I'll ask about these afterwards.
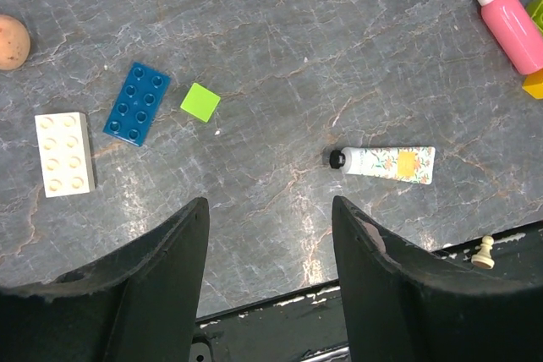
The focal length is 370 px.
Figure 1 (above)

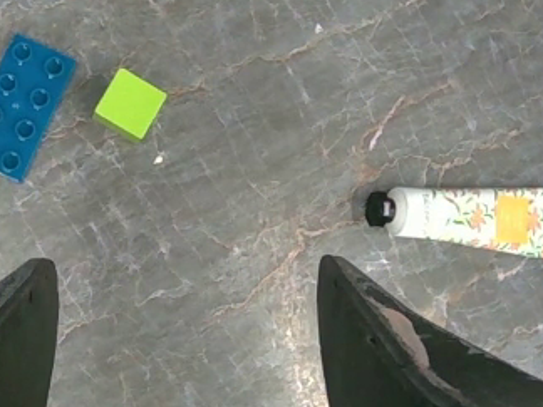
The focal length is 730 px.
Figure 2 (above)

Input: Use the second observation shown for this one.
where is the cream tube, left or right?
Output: right
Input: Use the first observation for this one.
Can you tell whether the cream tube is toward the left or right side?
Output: right
